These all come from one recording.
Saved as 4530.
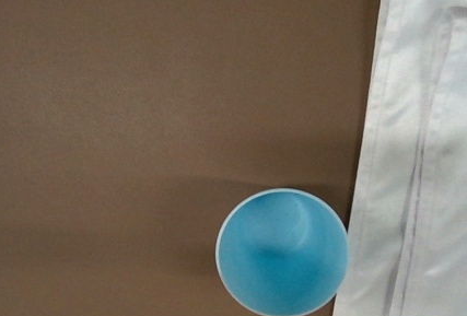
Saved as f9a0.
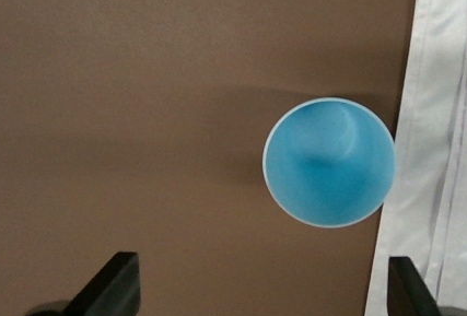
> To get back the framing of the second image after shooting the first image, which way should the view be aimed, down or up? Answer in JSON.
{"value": "down"}
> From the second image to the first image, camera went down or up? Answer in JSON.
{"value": "up"}
